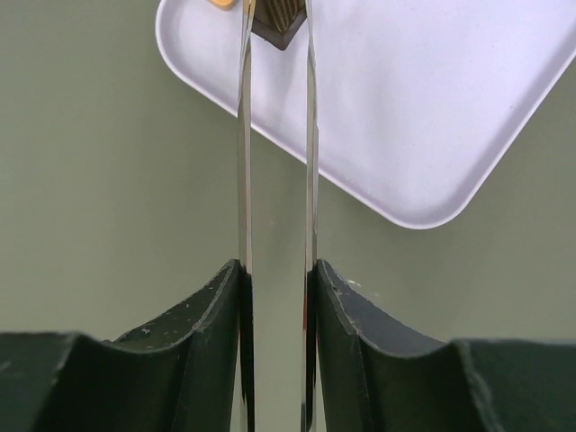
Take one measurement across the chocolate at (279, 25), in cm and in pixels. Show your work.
Actual size ~ 2.5 cm
Edges: (253, 25), (301, 25)
Size in pixels = 301 - 253 = 48 px
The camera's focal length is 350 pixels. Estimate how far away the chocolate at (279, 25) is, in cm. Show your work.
Depth = focal length * actual size / size in pixels = 350 * 2.5 / 48 = 18.2 cm
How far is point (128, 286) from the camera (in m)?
0.239
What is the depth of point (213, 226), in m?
0.234
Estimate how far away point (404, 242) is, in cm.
23.6
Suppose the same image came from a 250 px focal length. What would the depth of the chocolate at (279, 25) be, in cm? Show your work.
Depth = focal length * actual size / size in pixels = 250 * 2.5 / 48 = 13.0 cm
